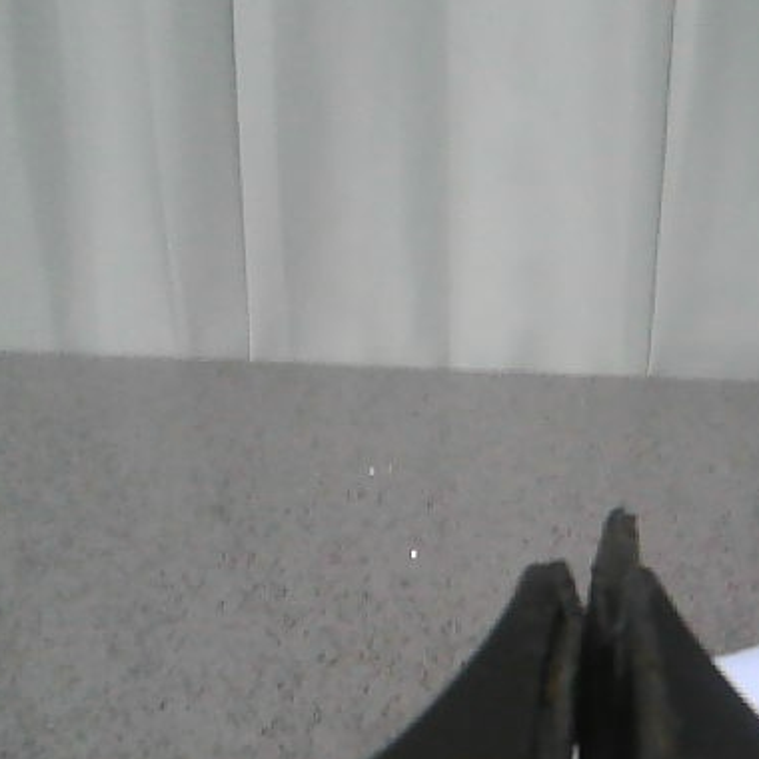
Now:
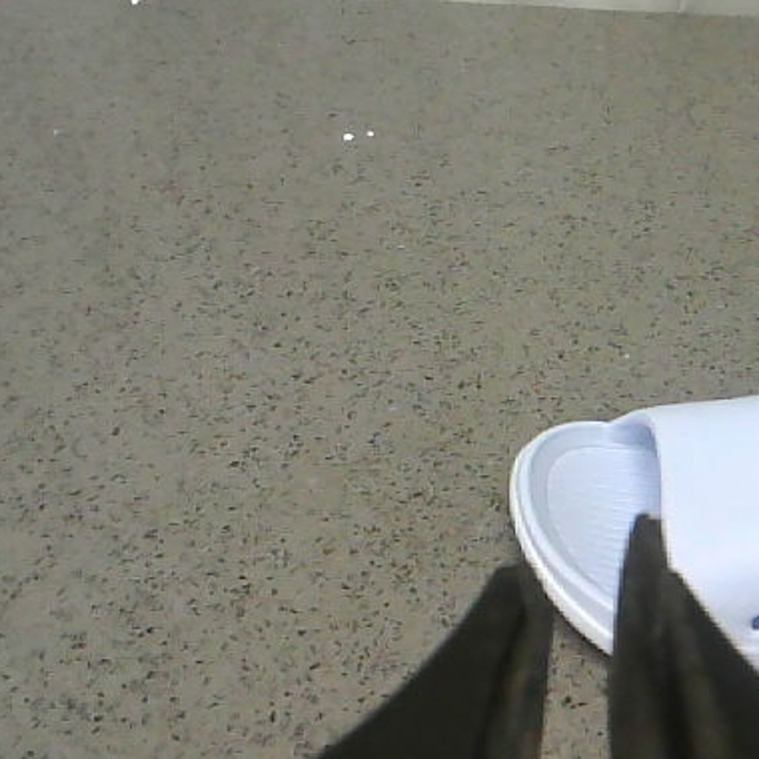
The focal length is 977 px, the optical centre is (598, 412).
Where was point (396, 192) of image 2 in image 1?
[410, 512]
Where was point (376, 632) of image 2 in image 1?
out of view
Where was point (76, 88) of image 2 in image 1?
[146, 436]
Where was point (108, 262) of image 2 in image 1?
[164, 570]
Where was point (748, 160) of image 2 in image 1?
[707, 486]
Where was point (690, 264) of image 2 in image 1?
[659, 567]
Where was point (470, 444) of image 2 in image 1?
hidden
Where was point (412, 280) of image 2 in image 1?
[422, 581]
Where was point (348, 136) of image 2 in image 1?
[372, 470]
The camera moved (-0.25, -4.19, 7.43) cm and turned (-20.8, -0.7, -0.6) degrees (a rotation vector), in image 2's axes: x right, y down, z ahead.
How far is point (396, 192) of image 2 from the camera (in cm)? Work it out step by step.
Same point in image 1: (410, 512)
Lens distortion: small
Corrected for the turn = (410, 512) rotated by (20.8, 0.7, 0.6) degrees = (418, 149)
Disparity in y = 149 - 192 = -43 px
Pixels from centre = 149 - 412 = -263 px
Depth = (focal length × move down - pixels from centre × move ahead) / disparity = (977 × (-4.19) - (-263) × 7.43) / (-43) = (-4093.63 - (-1954.09)) / (-43) = -2139.54 / (-43) = 49.8 cm
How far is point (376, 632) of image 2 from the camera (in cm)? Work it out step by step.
Same point in image 1: out of view, so can't triangulate
Depth ≈ 31.2 cm
